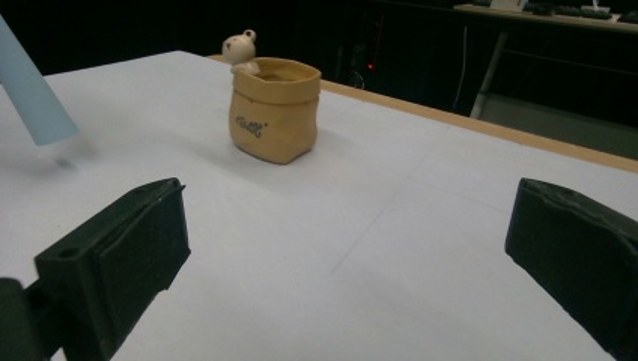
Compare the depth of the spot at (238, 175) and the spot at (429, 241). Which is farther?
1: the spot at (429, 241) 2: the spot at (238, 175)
2
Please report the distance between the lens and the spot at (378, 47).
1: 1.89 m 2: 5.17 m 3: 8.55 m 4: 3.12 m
1
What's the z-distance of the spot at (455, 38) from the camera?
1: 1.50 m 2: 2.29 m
1
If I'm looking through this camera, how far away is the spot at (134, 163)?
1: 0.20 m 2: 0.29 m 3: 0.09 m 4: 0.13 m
2
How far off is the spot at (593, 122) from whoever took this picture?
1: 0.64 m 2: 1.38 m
2
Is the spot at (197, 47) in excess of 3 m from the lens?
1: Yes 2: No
2
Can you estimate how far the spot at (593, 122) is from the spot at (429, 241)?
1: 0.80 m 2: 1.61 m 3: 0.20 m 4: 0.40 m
2
